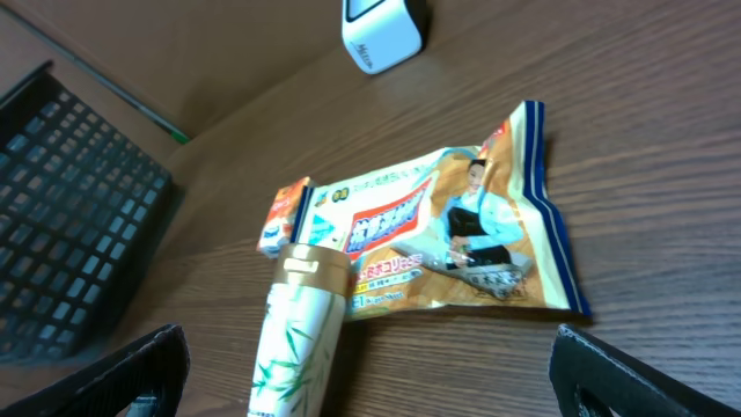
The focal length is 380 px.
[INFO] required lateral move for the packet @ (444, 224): Right.
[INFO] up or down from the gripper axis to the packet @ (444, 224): Down.
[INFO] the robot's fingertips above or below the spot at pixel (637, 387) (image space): Above.
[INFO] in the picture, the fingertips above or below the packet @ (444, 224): Below.
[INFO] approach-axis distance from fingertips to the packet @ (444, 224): 4.4 inches.
